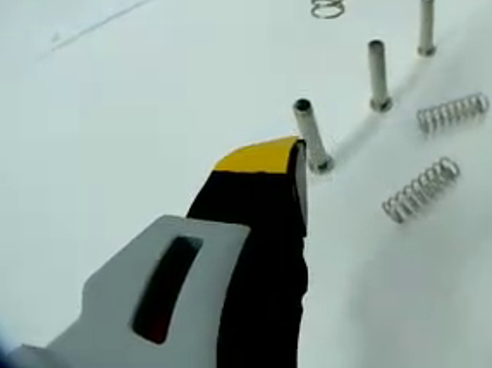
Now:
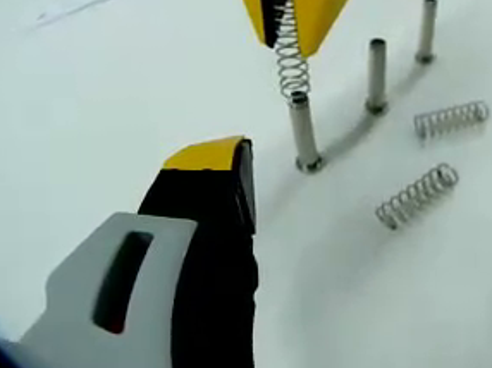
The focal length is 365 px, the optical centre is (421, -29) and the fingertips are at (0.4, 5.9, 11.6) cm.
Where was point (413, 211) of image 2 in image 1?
[418, 205]
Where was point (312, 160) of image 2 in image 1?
[322, 161]
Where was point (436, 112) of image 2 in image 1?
[437, 106]
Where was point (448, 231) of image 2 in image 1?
[450, 224]
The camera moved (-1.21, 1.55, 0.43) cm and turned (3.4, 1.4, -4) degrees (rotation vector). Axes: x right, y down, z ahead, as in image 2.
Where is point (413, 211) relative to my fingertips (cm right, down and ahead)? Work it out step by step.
Same point in image 1: (418, 205)
Lens distortion: noticeable, but triangulation still works here
Without the rotation = (418, 205) rotated by (-3.4, -1.4, 4) degrees = (391, 236)
Parallax in y = 236 - 211 = 25 px
Pixels from centre = 236 - (-29) = 265 px
Depth = (focal length × move down - pixels from centre × move ahead) / parallax = (365 × 1.55 - 265 × 0.43) / 25 = (565.75 - 113.95) / 25 = 451.8 / 25 = 18.1 cm
Right of the camera ≈ -0.4 cm
Down from the camera ≈ 14.2 cm
Offset = (right, down, depth) - fingertips = (-0.4, 14.2, 18.1) - (0.4, 5.9, 11.6) = (-0.8, 8.3, 6.5) cm
Between the fingers? no
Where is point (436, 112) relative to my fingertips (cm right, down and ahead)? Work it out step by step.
Same point in image 1: (437, 106)
Lens distortion: small
Without the rotation = (437, 106) rotated by (-3.4, -1.4, 4) degrees = (418, 132)
Parallax in y = 132 - 112 = 20 px
Pixels from centre = 132 - (-29) = 161 px
Depth = (focal length × move down - pixels from centre × move ahead) / parallax = (365 × 1.55 - 161 × 0.43) / 20 = (565.75 - 69.23) / 20 = 496.52 / 20 = 24.8 cm
Right of the camera ≈ 1.1 cm
Down from the camera ≈ 10.2 cm
Offset = (right, down, depth) - fingertips = (1.1, 10.2, 24.8) - (0.4, 5.9, 11.6) = (0.7, 4.3, 13.2) cm
Between the fingers? no
